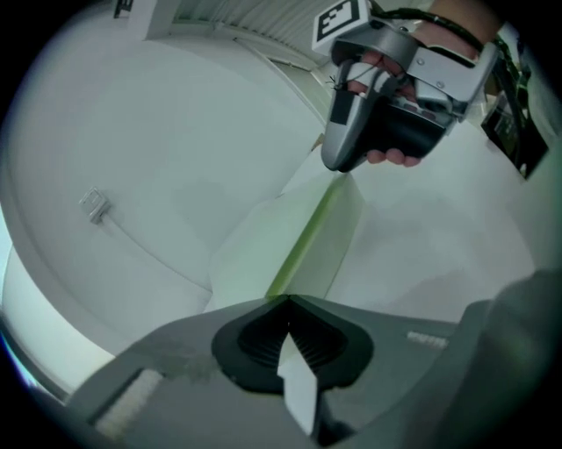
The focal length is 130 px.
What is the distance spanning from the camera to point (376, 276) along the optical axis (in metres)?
0.129

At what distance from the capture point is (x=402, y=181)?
0.178 metres

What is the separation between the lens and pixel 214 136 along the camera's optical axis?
0.490 meters

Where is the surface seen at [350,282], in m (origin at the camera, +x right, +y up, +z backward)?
(0.080, -0.069, -0.146)

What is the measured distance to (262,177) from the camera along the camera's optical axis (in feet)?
2.054

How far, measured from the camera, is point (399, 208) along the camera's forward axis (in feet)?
0.516

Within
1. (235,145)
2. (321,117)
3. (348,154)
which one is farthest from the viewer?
(321,117)

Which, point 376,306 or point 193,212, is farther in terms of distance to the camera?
point 193,212

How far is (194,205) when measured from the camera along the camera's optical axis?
1.365ft

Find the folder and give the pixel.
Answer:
[264, 246]

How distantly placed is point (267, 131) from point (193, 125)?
0.427m

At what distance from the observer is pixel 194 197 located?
41.9 cm

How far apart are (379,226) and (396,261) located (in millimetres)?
59

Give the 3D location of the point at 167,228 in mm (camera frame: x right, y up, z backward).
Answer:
(-383, -6, -349)

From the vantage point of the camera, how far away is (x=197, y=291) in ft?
1.212

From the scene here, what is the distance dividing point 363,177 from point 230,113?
2.439ft

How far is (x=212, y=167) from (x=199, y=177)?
68 mm

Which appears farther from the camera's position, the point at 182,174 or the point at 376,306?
the point at 182,174
